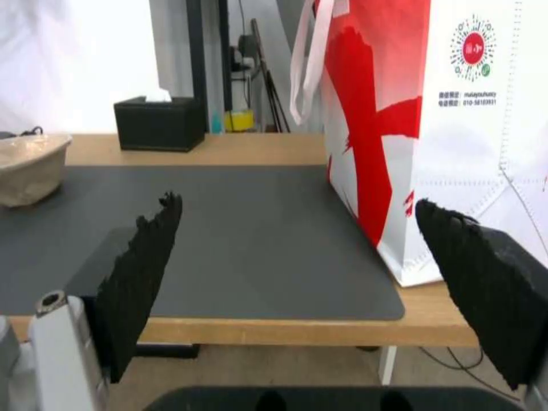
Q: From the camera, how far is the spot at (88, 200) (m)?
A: Roughly 0.512m from the viewpoint.
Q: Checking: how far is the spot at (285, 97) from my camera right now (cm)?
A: Looks like 304.1cm.
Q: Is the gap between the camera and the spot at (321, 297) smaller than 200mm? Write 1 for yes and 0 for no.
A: 0
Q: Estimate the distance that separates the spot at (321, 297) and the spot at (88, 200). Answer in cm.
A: ~45.4cm
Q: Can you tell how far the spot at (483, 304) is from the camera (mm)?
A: I'd say 85mm.
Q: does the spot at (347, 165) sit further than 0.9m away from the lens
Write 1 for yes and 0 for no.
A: 0
